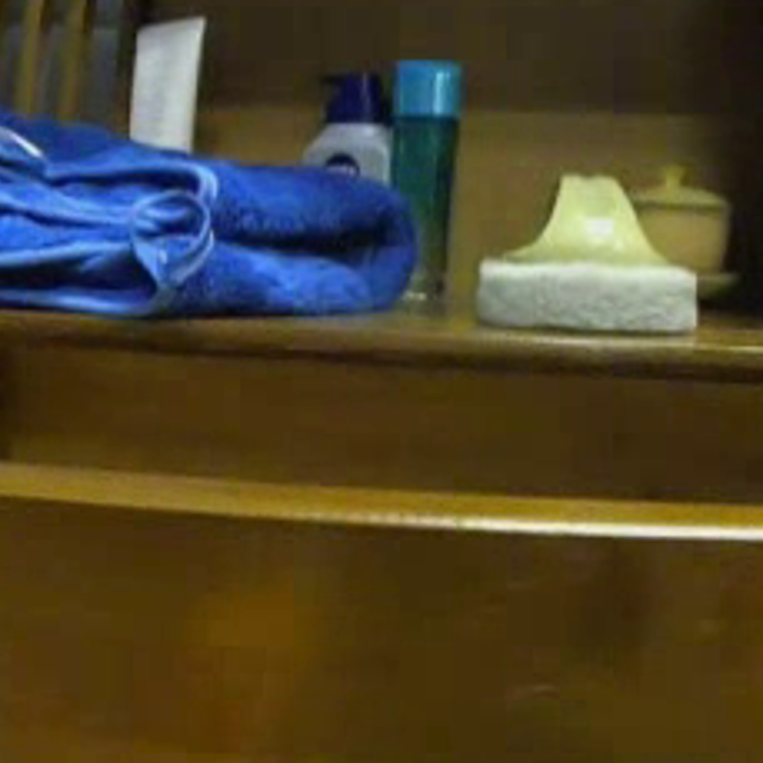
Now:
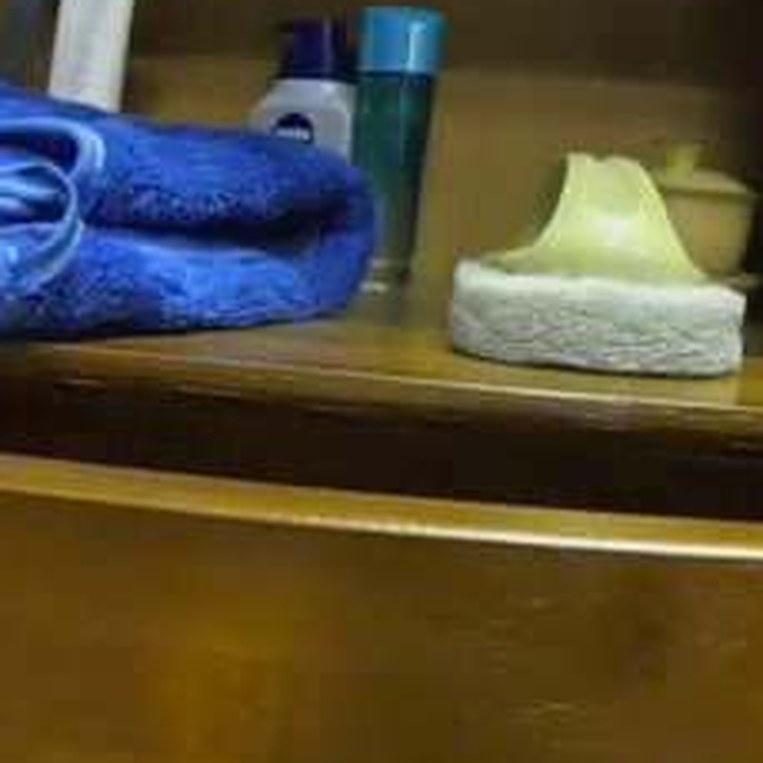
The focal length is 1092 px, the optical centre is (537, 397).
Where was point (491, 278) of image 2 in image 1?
[504, 268]
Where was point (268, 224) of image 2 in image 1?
[335, 239]
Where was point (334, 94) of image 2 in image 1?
[374, 136]
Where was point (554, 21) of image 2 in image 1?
[552, 65]
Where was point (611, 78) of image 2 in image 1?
[601, 112]
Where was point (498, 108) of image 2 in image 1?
[509, 141]
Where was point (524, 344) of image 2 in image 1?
[530, 314]
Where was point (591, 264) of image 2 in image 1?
[579, 255]
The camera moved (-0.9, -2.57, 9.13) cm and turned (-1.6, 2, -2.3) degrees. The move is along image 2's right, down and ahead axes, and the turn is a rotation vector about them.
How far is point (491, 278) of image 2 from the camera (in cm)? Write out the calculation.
In image 1: (504, 268)
Lens distortion: too large to triangulate
Depth ≈ 25.7 cm
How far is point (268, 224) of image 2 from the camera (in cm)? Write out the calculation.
In image 1: (335, 239)
Lens distortion: too large to triangulate
Depth ≈ 31.0 cm
